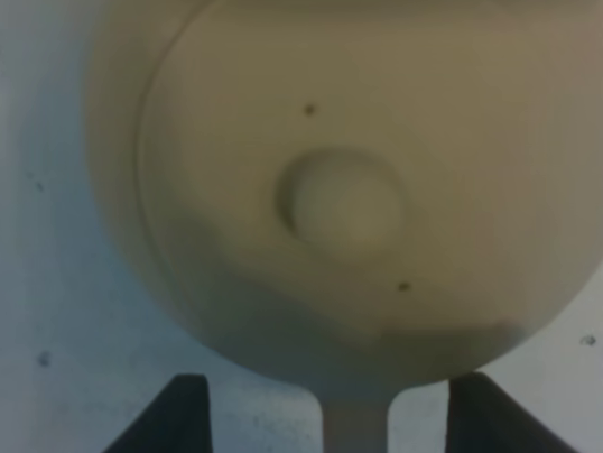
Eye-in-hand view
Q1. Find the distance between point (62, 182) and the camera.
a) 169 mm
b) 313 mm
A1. a

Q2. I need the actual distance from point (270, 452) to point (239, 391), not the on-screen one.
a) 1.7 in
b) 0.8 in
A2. b

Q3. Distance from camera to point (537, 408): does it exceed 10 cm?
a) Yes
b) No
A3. a

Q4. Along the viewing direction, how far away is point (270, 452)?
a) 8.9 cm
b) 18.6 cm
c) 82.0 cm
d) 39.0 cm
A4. b

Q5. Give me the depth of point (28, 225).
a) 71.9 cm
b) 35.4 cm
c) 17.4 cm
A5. c

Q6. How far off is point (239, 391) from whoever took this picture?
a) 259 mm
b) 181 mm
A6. b

